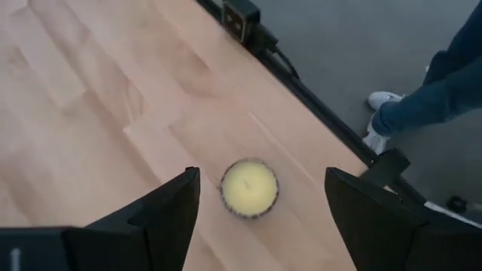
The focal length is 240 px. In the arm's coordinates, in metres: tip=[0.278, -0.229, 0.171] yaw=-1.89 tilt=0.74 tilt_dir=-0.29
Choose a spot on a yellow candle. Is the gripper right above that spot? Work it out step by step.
Yellow candle: at (250, 181)
Where the gripper would land: (258, 212)
Gap right in the image ~ -0.008 m
Gap up in the image ~ 0.030 m
Image right, in the arm's axes = (cos(yaw), sin(yaw)) = (cos(-1.89), sin(-1.89)) = (-0.314, -0.949)
Image up, in the arm's axes = (-sin(yaw), cos(yaw)) = (0.949, -0.314)
Move = gap right * image right + gap up * image up = -0.008 * (-0.314, -0.949) + 0.030 * (0.949, -0.314) = (0.031, -0.002) m
New position = tip + move = (0.278, -0.229) + (0.031, -0.002) = (0.309, -0.231) m
Distance to move = sqrt(0.031**2 + (-0.002)**2) = 0.031 m
Lined up (within 0.02 m)? 0.031 >= 0.02, so no
